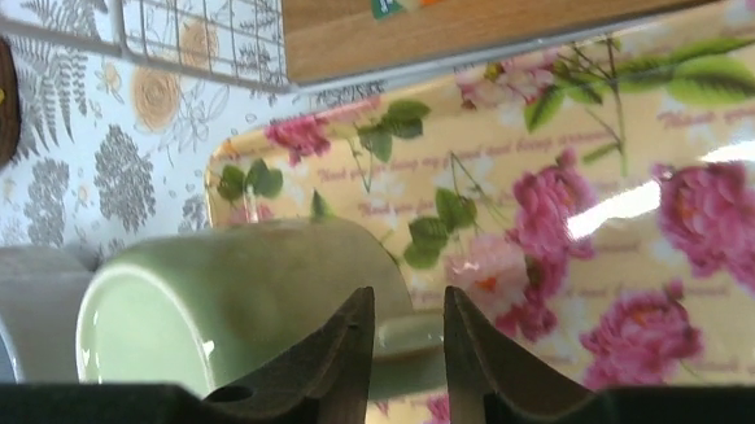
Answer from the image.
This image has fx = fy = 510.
Q1. Swinging the camera to the left, is the mug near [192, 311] lost from view later or earlier than the middle of the current shot?
A1. later

Q2. The mug would end up on which side, left or right, if the picture were turned through 180°?
A2. right

